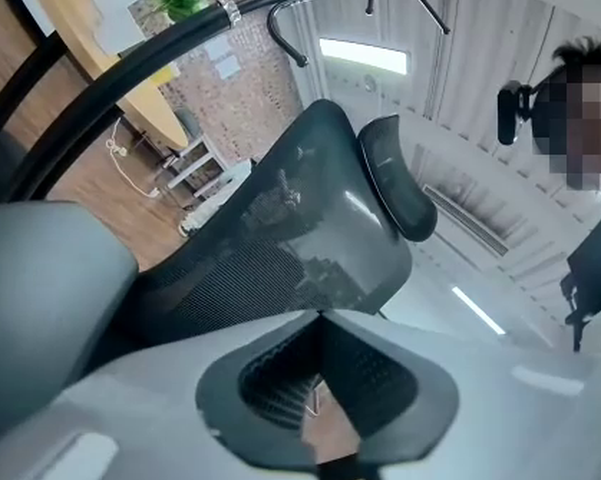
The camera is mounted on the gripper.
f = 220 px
Query: is the spot at pixel [258, 194] further away than 0.19 m from cam
Answer yes or no.
Result: yes
Query: Is the spot at pixel [256, 68] less than 0.9 m from the camera? Answer yes or no.
Result: no
Query: Please identify which of the spot at pixel [486, 205] and the spot at pixel [238, 241] is nearest the camera. Tell me briefly.
Result: I'd say the spot at pixel [238, 241].
Query: In this picture, how far from the camera is the spot at pixel [198, 271]? No need to be exact. Tell me briefly.
Result: I'd estimate 0.3 m.
Query: How far away does the spot at pixel [353, 32] sit from the point where this was shot? No need to be exact. Tell me briefly.
Result: About 1.6 m from the camera.
